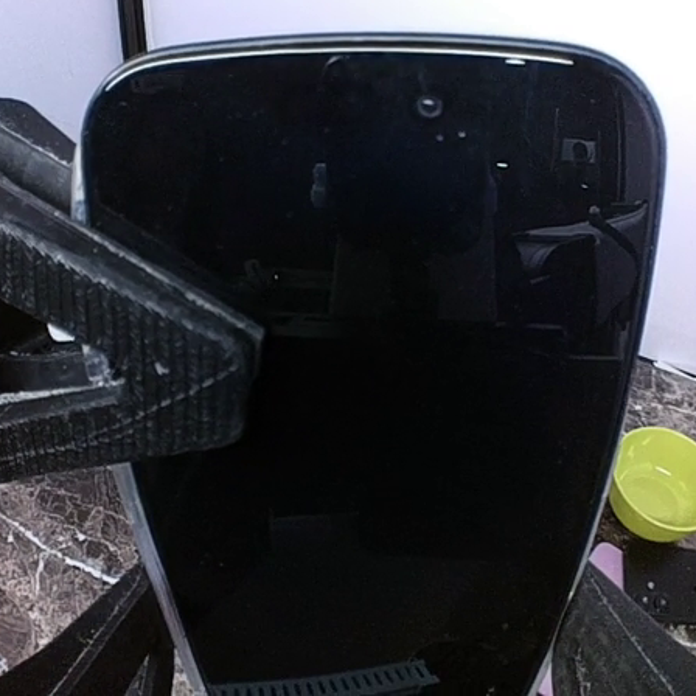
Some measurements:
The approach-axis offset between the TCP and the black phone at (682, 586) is 6.4 in.
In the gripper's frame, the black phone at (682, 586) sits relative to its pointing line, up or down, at 10.2 in down.
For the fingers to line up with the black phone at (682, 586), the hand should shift 10.5 in right.
